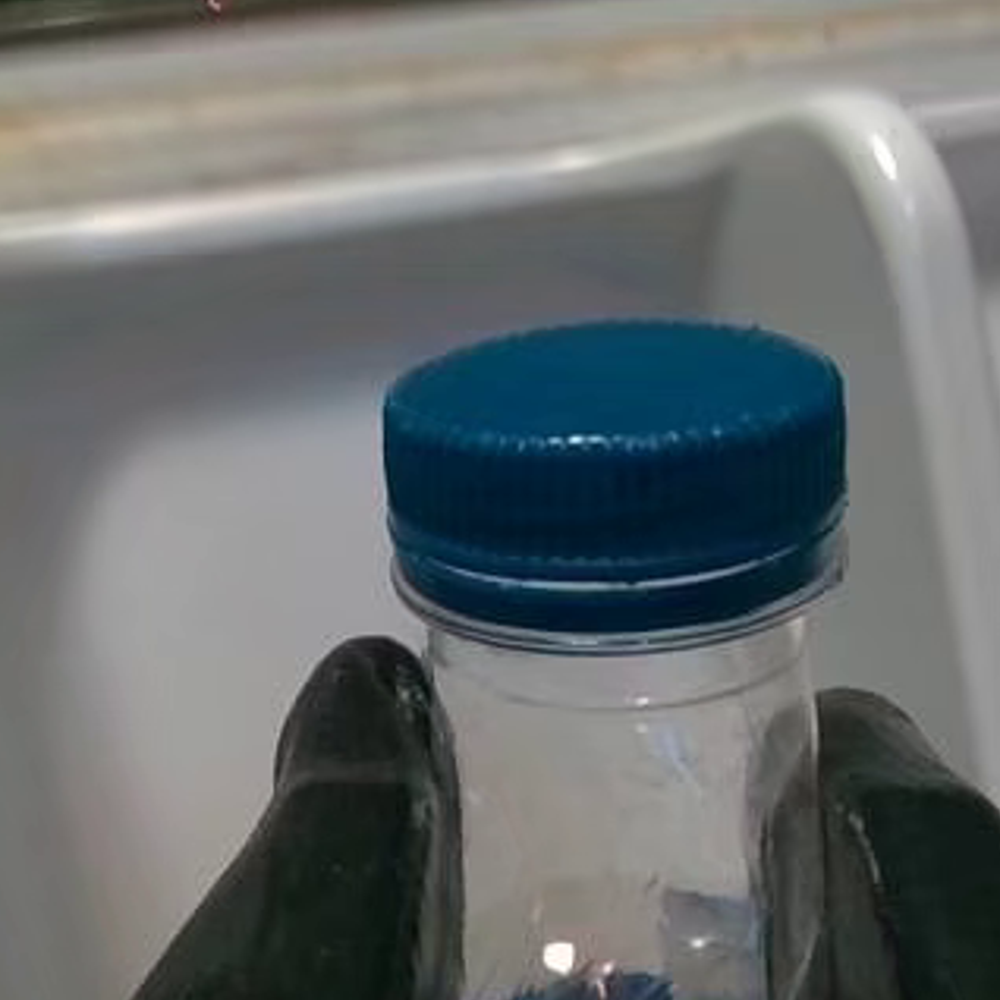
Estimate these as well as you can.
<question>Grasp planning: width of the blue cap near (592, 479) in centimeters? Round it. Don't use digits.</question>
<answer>Three centimetres</answer>
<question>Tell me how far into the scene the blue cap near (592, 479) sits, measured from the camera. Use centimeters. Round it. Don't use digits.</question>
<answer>Seven centimetres</answer>
